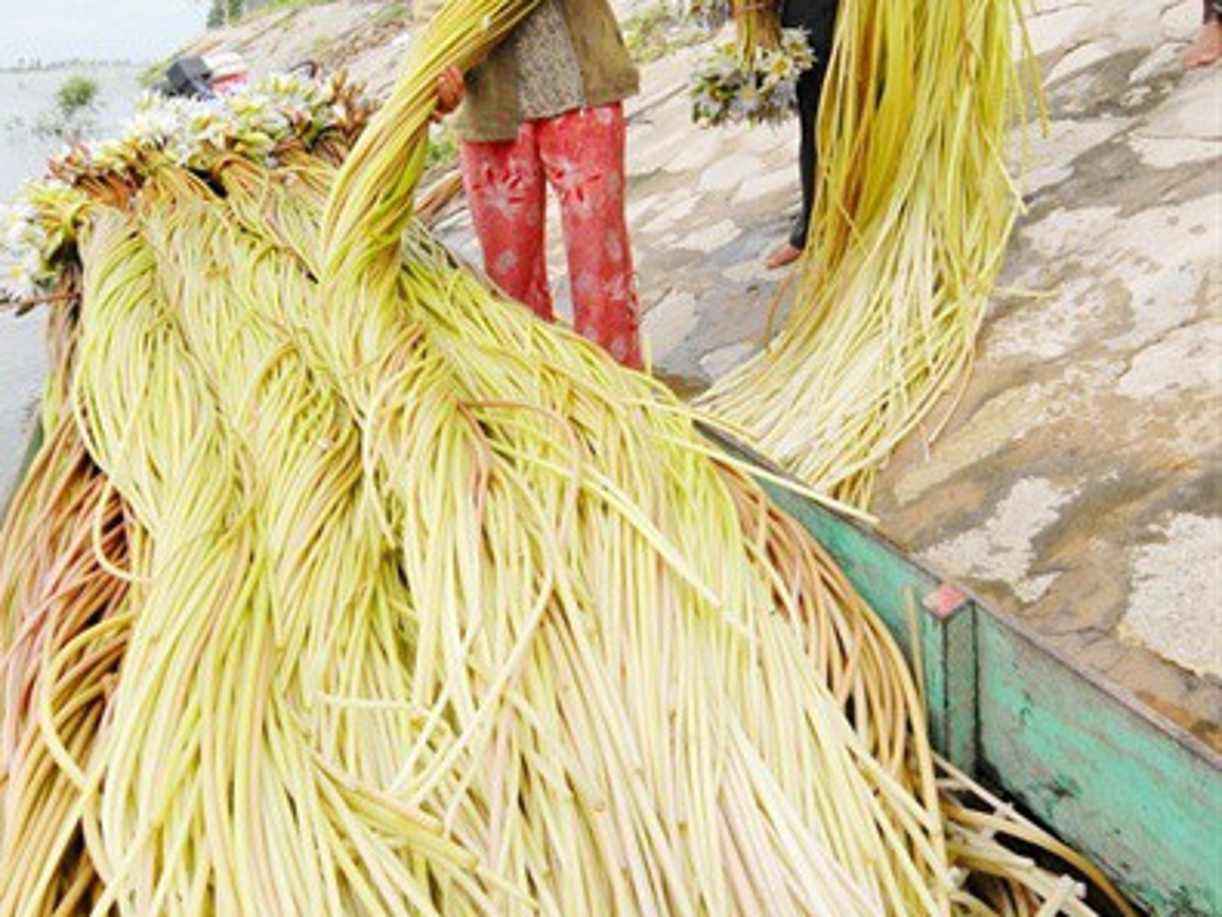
Before I pick it up, is the pink patterned pants wider than 0.2 meters?
(1) No
(2) Yes
Answer: (2) Yes
Can you estimate how far the pink patterned pants seen at (584, 217) is from the woman seen at (550, 47)?
(1) 0.6 meters
(2) 0.3 meters
(3) 1.1 meters
Answer: (2) 0.3 meters
